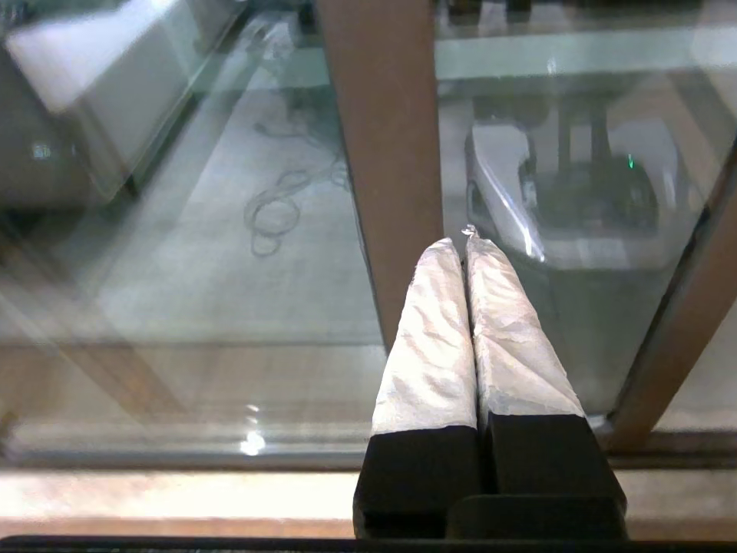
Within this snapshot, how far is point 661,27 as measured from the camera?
37.8 centimetres

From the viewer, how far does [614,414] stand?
89.8cm

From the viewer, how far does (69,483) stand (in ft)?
4.053

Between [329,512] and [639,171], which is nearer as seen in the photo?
[639,171]

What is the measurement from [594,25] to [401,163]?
7.26 inches

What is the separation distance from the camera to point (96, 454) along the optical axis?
1.221 m

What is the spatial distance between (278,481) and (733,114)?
1060 millimetres

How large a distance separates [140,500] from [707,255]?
1.245 metres

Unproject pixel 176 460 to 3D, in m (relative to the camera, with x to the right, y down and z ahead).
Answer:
(-0.440, 0.424, 1.184)

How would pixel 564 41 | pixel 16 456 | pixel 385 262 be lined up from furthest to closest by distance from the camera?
1. pixel 16 456
2. pixel 385 262
3. pixel 564 41

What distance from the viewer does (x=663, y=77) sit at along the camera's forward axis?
1.335 feet

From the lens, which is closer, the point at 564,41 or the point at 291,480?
the point at 564,41

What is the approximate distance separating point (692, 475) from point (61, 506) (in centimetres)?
137.0

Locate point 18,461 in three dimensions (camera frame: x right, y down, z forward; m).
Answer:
(-0.813, 0.433, 1.232)

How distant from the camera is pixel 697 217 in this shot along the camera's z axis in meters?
0.525

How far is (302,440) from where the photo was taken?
1.074 meters

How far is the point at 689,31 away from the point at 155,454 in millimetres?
1267

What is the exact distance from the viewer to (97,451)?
1219 millimetres

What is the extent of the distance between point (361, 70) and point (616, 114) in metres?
0.235

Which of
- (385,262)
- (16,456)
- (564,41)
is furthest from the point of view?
(16,456)

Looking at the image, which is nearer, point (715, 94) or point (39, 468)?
point (715, 94)

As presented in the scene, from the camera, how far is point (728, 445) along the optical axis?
0.925 metres

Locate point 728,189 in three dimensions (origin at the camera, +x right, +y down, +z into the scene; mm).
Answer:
(371, -90, 480)
